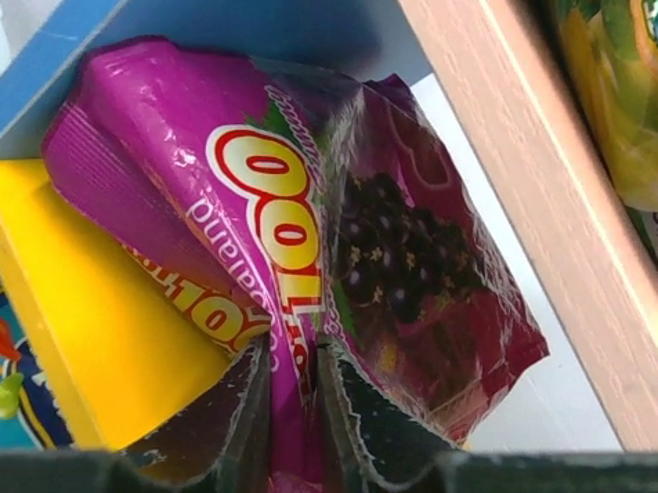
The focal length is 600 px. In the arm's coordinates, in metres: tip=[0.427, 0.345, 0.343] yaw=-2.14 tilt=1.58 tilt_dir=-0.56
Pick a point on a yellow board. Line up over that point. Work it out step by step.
Yellow board: pixel (129, 359)
Where the gripper would land: (293, 345)
Gap right in the picture ≈ -0.013 m
Gap up in the picture ≈ 0.012 m (as if seen from straight overhead; perspective puts the point's pixel below the landing spot)
Picture right, in the arm's axes = (cos(yaw), sin(yaw)) = (cos(-2.14), sin(-2.14)) = (-0.539, -0.842)
Picture up, in the arm's axes = (-sin(yaw), cos(yaw)) = (0.842, -0.539)
Move = gap right × picture right + gap up × picture up = -0.013 × (-0.539, -0.842) + 0.012 × (0.842, -0.539) = (0.017, 0.004) m
Goal = tip + move = (0.427, 0.345) + (0.017, 0.004) = (0.444, 0.349) m
Length of the move = √(0.017² + 0.004²) = 0.017 m
Lined up before the move (within 0.02 m)? 0.017 < 0.02, so yes
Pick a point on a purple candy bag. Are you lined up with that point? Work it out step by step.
Purple candy bag: pixel (264, 171)
Where the gripper would land: (293, 345)
Gap right in the picture ≈ -0.023 m
Gap up in the picture ≈ 0.036 m
Picture right, in the arm's axes = (cos(yaw), sin(yaw)) = (cos(-2.14), sin(-2.14)) = (-0.539, -0.842)
Picture up, in the arm's axes = (-sin(yaw), cos(yaw)) = (0.842, -0.539)
Move = gap right × picture right + gap up × picture up = -0.023 × (-0.539, -0.842) + 0.036 × (0.842, -0.539) = (0.043, 0.000) m
Goal = tip + move = (0.427, 0.345) + (0.043, 0.000) = (0.470, 0.345) m
Length of the move = √(0.043² + 0.000²) = 0.043 m
Lined up (within 0.02 m)? 0.043 ≥ 0.02, so no
